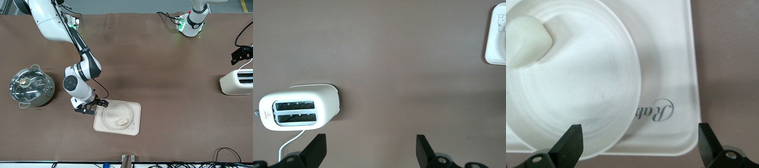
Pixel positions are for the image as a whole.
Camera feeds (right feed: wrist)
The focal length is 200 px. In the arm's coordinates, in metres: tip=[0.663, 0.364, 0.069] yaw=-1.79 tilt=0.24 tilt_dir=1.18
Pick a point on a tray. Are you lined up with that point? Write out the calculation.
Tray: pixel (662, 9)
Spot straight below the gripper: (657, 103)
Gap right in the picture ≈ 0.008 m
Gap up in the picture ≈ 0.106 m
Picture right, in the arm's axes = (cos(yaw), sin(yaw)) = (cos(-1.79), sin(-1.79)) = (-0.217, -0.976)
Picture up, in the arm's axes = (-sin(yaw), cos(yaw)) = (0.976, -0.217)
Move = gap right × picture right + gap up × picture up = 0.008 × (-0.217, -0.976) + 0.106 × (0.976, -0.217) = (0.102, -0.031) m
Target = tip + move = (0.663, 0.364) + (0.102, -0.031) = (0.765, 0.333) m
Length of the move = √(0.102² + (-0.031)²) = 0.107 m
Lined up (within 0.02 m)? 0.107 ≥ 0.02, so no
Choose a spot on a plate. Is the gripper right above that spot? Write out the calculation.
Plate: pixel (581, 100)
Spot straight below the gripper: (657, 103)
Gap right in the picture ≈ -0.097 m
Gap up in the picture ≈ -0.002 m
Picture right, in the arm's axes = (cos(yaw), sin(yaw)) = (cos(-1.79), sin(-1.79)) = (-0.217, -0.976)
Picture up, in the arm's axes = (-sin(yaw), cos(yaw)) = (0.976, -0.217)
Move = gap right × picture right + gap up × picture up = -0.097 × (-0.217, -0.976) + (-0.002) × (0.976, -0.217) = (0.019, 0.095) m
Target = tip + move = (0.663, 0.364) + (0.019, 0.095) = (0.682, 0.459) m
Length of the move = √(0.019² + 0.095²) = 0.097 m
Lined up (within 0.02 m)? 0.097 ≥ 0.02, so no
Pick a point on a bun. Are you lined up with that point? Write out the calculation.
Bun: pixel (522, 42)
Spot straight below the gripper: (657, 103)
Gap right in the picture ≈ -0.138 m
Gap up in the picture ≈ 0.072 m
Picture right, in the arm's axes = (cos(yaw), sin(yaw)) = (cos(-1.79), sin(-1.79)) = (-0.217, -0.976)
Picture up, in the arm's axes = (-sin(yaw), cos(yaw)) = (0.976, -0.217)
Move = gap right × picture right + gap up × picture up = -0.138 × (-0.217, -0.976) + 0.072 × (0.976, -0.217) = (0.100, 0.119) m
Target = tip + move = (0.663, 0.364) + (0.100, 0.119) = (0.763, 0.483) m
Length of the move = √(0.100² + 0.119²) = 0.155 m
Lined up (within 0.02 m)? 0.155 ≥ 0.02, so no
